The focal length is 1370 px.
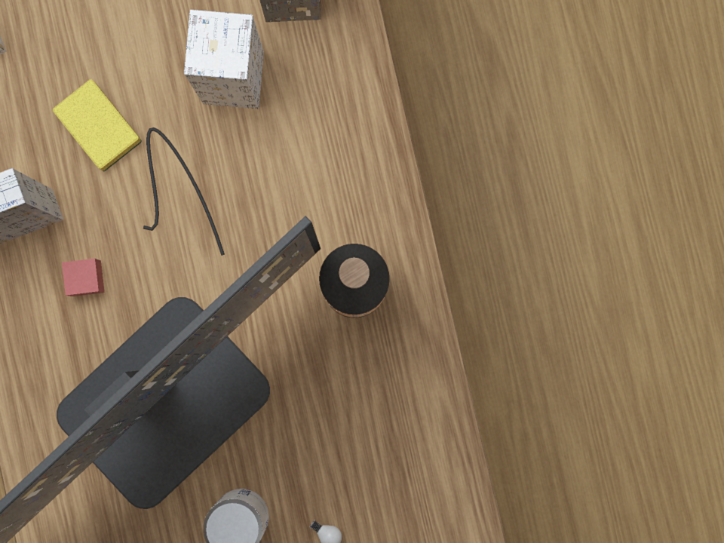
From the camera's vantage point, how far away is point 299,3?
1.60 meters

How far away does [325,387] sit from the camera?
1655 millimetres

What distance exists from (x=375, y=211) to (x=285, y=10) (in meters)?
0.26

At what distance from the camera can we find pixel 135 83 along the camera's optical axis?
167.5 centimetres

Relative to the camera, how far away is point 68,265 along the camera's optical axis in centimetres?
162.3

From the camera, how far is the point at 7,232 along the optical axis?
63.25 inches

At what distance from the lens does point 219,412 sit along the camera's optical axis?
164.3cm

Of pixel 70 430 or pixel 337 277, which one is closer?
pixel 337 277

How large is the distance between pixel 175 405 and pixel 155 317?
0.352ft

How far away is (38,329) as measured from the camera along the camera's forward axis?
1658 mm

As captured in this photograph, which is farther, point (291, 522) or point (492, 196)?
point (492, 196)

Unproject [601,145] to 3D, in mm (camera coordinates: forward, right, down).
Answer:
(2317, 404, -213)

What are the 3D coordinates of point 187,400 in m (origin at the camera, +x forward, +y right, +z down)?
(1.644, -0.209, 0.154)

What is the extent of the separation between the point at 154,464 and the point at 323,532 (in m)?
0.22

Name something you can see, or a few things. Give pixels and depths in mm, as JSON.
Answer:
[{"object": "bottle", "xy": [354, 280], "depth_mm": 1361}, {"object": "bulb", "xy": [326, 532], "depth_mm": 1621}]

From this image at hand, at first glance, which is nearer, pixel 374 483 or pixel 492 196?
pixel 374 483

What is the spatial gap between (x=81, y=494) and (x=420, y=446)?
0.41m

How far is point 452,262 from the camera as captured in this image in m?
2.31
